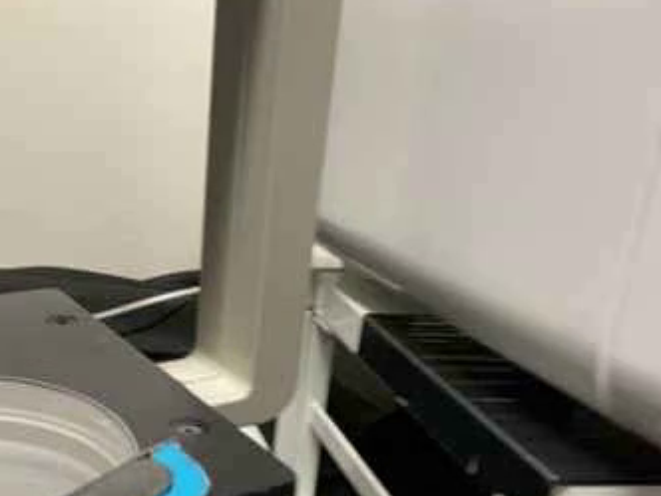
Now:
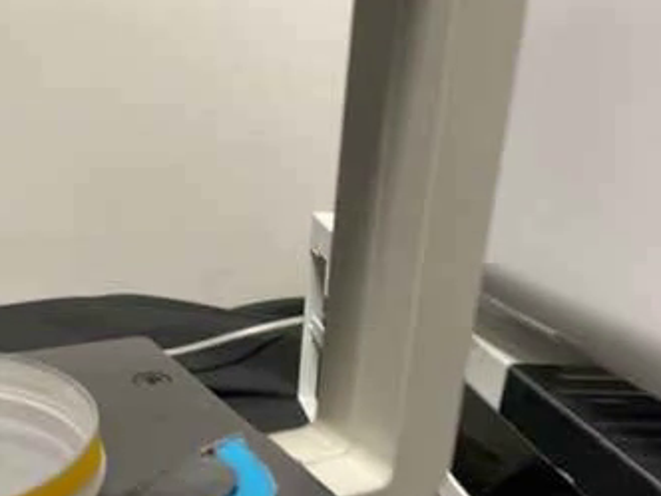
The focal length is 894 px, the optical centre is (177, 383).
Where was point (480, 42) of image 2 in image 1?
[308, 47]
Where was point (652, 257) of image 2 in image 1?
[457, 220]
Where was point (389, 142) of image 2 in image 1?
[244, 122]
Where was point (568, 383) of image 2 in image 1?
[410, 328]
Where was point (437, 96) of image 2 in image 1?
[276, 87]
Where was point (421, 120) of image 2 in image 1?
[266, 105]
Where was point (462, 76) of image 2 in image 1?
[295, 72]
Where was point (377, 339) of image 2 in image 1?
[238, 280]
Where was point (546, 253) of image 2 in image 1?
[385, 220]
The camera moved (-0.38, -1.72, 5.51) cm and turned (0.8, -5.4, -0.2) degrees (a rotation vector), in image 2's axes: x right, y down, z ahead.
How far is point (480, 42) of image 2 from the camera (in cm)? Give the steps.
In image 1: (308, 47)
Lens distortion: small
Corrected for the turn = (308, 47) rotated by (-0.8, 5.4, 0.2) degrees = (396, 56)
Disparity in x = 396 - 480 = -84 px
Pixels from centre = 396 - 177 = 219 px
Depth = (focal length * move right - pixels from centre * move ahead) / disparity = (894 * (-0.38) - 219 * 5.51) / (-84) = (-339.72 - 1206.69) / (-84) = -1546.41 / (-84) = 18.4 cm
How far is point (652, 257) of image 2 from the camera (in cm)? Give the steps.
In image 1: (457, 220)
Lens distortion: small
Corrected for the turn = (457, 220) rotated by (-0.8, 5.4, 0.2) degrees = (552, 229)
Disparity in x = 552 - 652 = -100 px
Pixels from centre = 552 - 177 = 375 px
Depth = (focal length * move right - pixels from centre * move ahead) / disparity = (894 * (-0.38) - 375 * 5.51) / (-100) = (-339.72 - 2066.25) / (-100) = -2405.97 / (-100) = 24.1 cm
